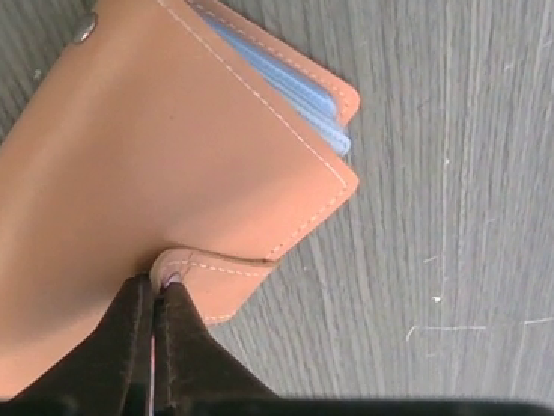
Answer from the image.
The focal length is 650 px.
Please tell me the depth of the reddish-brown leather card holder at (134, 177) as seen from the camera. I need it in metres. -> 0.132 metres.
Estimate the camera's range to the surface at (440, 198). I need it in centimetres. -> 21.5 centimetres.
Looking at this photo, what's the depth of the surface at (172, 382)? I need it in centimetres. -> 8.4 centimetres.
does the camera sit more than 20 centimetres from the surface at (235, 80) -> No.
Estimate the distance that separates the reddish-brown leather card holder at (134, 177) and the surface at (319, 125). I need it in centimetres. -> 4.6 centimetres.
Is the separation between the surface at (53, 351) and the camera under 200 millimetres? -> Yes.
